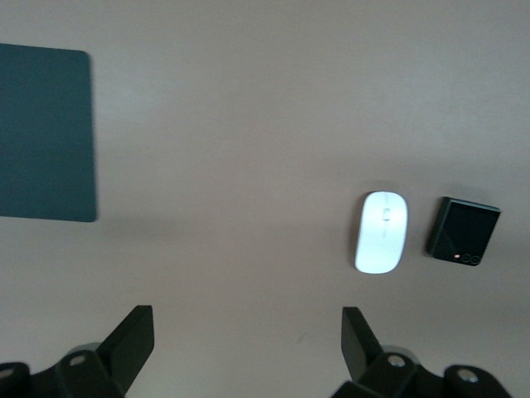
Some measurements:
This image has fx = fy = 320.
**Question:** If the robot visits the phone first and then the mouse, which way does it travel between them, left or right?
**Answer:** Left

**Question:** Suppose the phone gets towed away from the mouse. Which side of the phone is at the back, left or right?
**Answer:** Left

